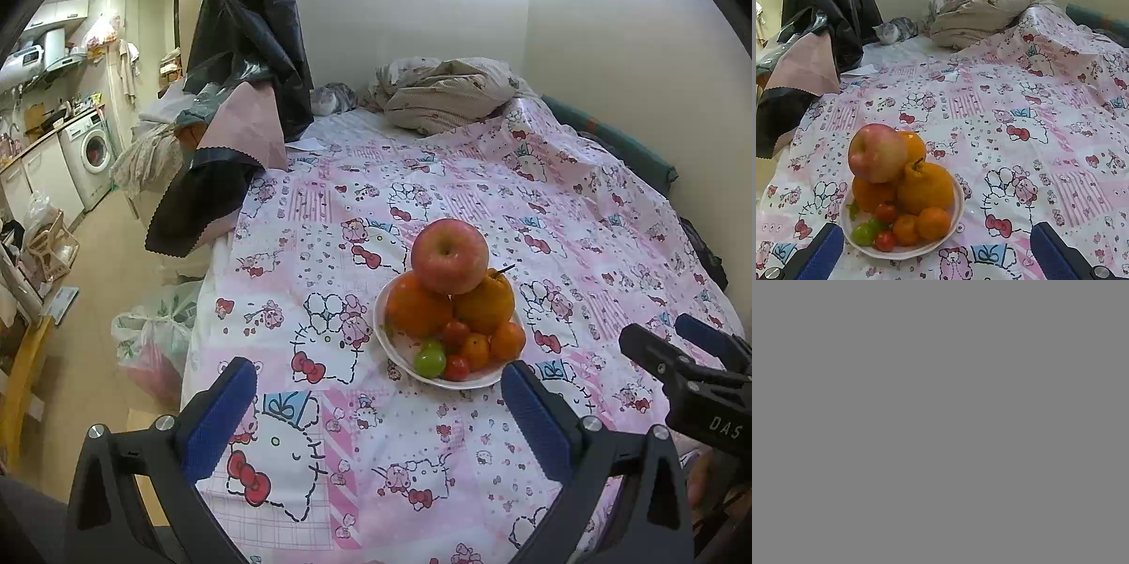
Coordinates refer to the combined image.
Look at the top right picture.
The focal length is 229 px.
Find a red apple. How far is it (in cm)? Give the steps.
Position in the image: (877, 152)
Edges: (865, 180), (891, 127)
Span in pixels = sqrt((891 - 865)^2 + (180 - 127)^2) = 59 px
Actual span: about 7.7 cm
Depth = focal length * actual span / span in pixels = 229 * 7.7 / 59 = 29.9 cm
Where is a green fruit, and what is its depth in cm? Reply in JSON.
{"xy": [864, 233], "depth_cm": 29.0}
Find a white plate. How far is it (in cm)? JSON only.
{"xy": [959, 206], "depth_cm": 33.9}
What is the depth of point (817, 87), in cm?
60.2
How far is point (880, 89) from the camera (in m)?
0.68
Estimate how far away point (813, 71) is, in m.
0.59
